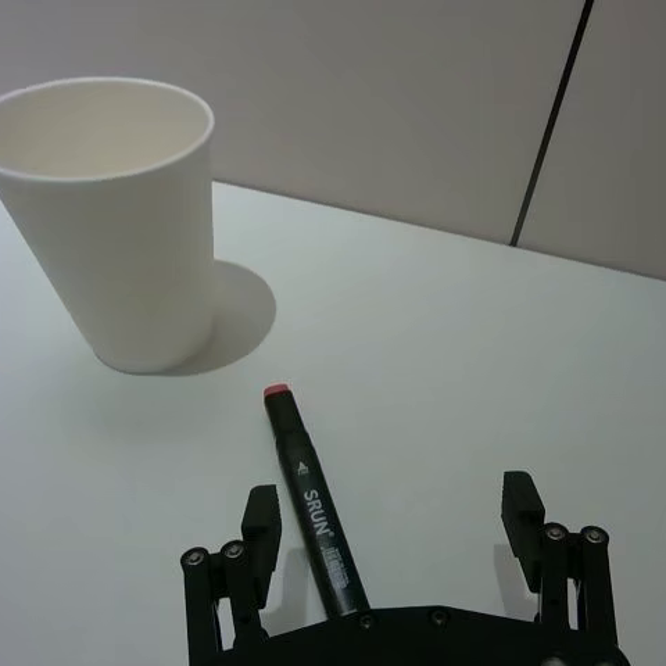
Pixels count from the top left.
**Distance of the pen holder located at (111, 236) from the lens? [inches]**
roughly 8.5 inches

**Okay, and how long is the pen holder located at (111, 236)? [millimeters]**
roughly 148 millimeters

